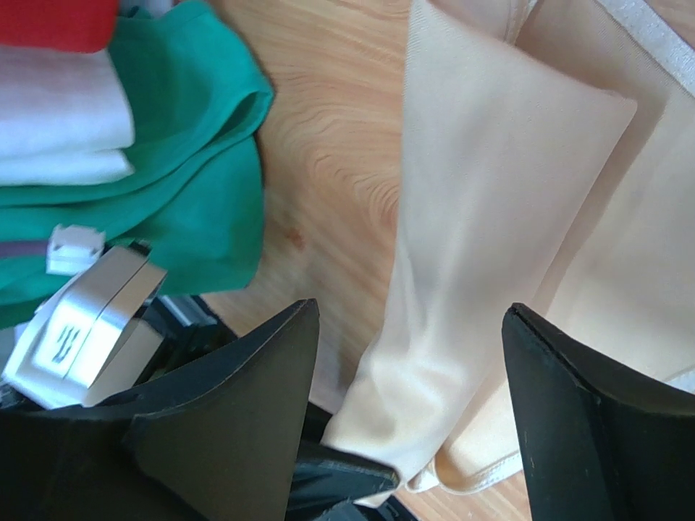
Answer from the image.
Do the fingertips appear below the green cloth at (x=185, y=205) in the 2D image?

yes

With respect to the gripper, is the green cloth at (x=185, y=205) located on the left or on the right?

left

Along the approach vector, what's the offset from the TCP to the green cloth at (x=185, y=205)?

0.105 m

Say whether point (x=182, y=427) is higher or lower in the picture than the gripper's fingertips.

lower

